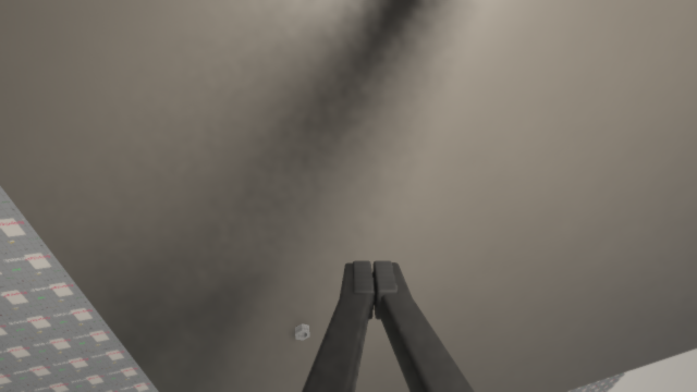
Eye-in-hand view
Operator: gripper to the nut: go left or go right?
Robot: left
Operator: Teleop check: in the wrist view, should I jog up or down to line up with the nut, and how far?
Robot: down: 7.5 in
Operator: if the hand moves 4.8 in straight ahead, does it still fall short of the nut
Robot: nope
